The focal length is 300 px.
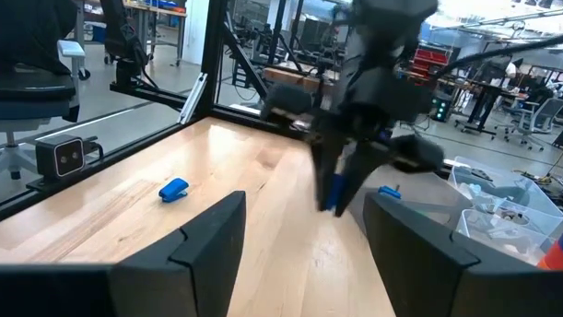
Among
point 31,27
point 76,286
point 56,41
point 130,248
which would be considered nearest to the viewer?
point 76,286

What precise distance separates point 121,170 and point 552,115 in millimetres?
5408

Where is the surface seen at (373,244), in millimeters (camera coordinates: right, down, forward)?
(30, 28, 96)

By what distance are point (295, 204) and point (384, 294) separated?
0.187 meters

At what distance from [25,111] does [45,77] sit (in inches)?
8.80

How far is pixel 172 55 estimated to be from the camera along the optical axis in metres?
4.435

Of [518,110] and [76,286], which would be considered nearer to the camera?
[76,286]

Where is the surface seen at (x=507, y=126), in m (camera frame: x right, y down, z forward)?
(3.309, -0.466, 4.316)

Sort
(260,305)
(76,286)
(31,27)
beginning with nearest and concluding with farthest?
(76,286) < (260,305) < (31,27)

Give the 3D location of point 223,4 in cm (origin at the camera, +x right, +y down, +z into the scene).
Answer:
(-13.5, -35.9, 68.9)

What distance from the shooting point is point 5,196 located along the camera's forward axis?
1.119 feet

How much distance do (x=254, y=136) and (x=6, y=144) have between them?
168.0cm

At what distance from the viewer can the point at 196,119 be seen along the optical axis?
74.5cm

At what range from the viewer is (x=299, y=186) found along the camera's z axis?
1.738 feet

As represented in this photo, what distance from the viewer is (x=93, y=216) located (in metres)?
0.349

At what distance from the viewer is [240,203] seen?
96mm

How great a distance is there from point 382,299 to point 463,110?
4.860 meters

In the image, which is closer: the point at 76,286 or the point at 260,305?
the point at 76,286

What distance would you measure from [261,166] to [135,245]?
11.38 inches

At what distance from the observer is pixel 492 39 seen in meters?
3.856

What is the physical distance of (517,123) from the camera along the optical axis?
4.255m

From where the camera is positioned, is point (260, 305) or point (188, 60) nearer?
point (260, 305)

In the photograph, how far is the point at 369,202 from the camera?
100 mm
